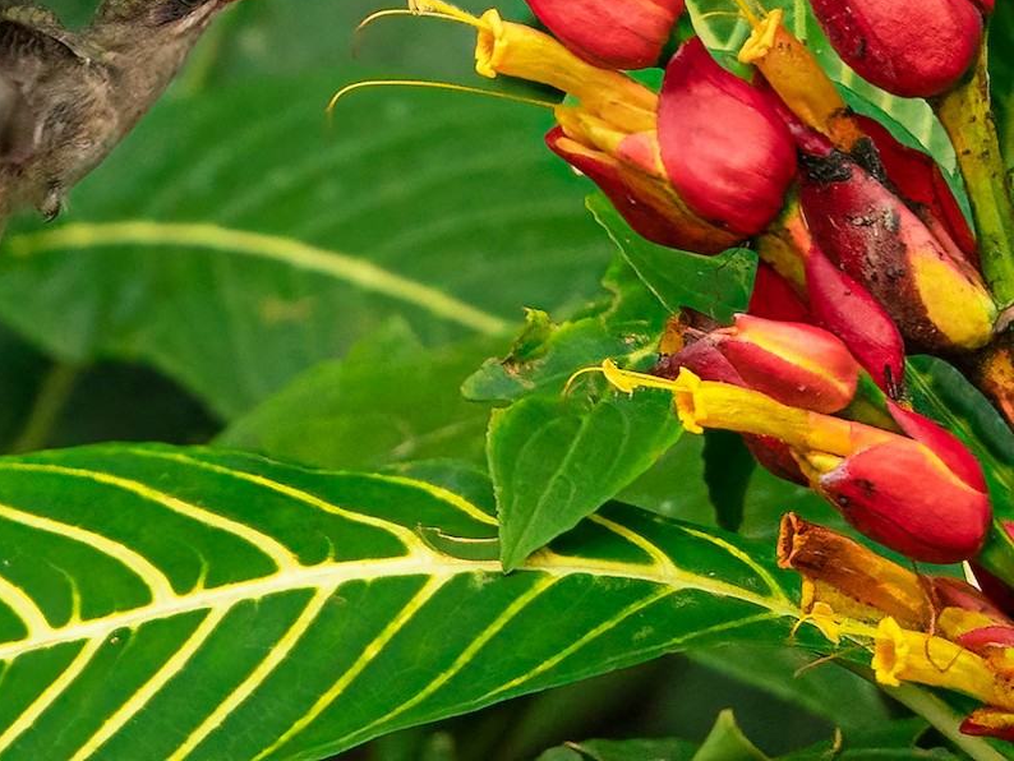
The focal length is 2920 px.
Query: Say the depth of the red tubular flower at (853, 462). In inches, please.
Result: 19.5 inches.
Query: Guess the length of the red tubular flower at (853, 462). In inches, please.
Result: 2.8 inches.
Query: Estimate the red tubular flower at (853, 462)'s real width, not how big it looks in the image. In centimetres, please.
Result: 2.0 centimetres.
